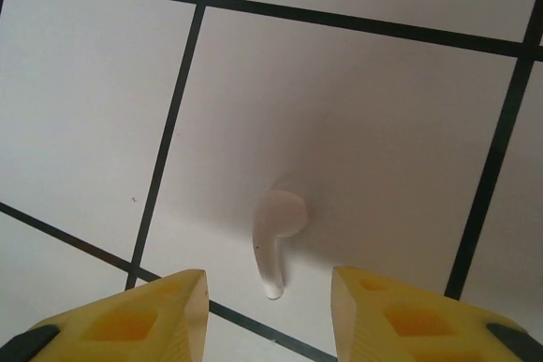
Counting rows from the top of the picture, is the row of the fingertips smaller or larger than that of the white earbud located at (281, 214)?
larger
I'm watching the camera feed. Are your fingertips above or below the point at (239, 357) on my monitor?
above
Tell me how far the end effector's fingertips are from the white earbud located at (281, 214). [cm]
2.8
